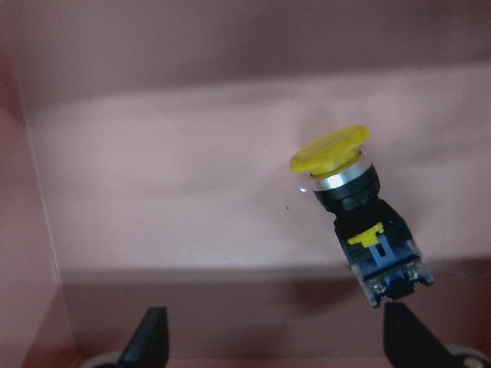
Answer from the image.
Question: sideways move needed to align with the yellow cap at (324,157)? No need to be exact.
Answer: 2 centimeters right

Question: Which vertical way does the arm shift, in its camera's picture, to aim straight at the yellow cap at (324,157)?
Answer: Up

